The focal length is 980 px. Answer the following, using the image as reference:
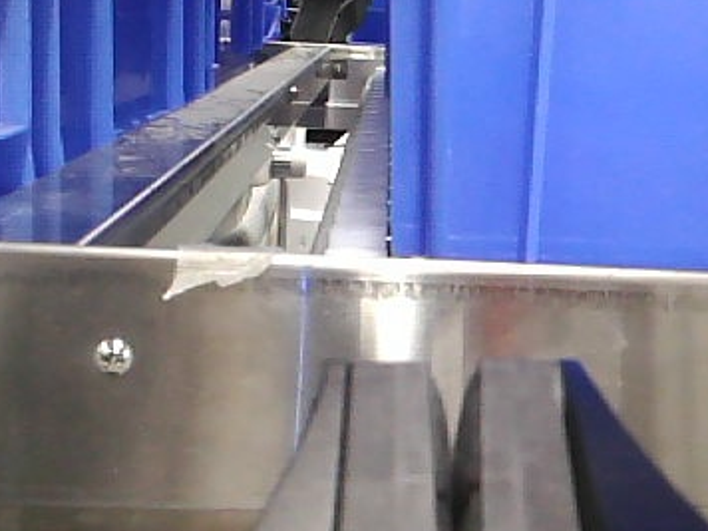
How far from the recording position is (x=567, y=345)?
254 mm

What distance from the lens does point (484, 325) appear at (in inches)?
10.04

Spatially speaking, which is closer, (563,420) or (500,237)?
(563,420)

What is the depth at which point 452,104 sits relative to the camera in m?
0.246

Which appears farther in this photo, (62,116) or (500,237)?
(62,116)

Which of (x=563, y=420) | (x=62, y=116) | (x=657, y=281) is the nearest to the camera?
(x=563, y=420)

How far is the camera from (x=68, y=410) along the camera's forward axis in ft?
0.817

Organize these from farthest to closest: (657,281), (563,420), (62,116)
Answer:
(62,116) > (657,281) > (563,420)

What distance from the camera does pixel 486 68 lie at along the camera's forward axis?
0.243 metres

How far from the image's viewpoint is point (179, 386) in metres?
0.247

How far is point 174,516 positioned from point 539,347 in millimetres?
100

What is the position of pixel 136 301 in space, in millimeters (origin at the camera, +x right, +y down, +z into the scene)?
(-51, 8, 242)

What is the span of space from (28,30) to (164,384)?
0.476ft

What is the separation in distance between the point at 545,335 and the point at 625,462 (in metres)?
0.161

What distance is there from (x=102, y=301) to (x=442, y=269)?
0.264 ft

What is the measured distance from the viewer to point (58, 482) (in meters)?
0.253

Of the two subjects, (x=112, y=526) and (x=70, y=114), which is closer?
(x=112, y=526)

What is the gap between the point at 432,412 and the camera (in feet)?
0.336

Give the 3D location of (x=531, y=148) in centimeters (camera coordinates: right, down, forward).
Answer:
(4.5, -3.0, 24.8)

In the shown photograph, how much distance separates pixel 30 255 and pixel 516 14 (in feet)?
0.426

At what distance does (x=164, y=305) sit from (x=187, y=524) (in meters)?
0.058

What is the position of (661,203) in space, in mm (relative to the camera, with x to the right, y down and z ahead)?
(80, -16, 251)

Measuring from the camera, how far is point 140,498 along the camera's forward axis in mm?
255
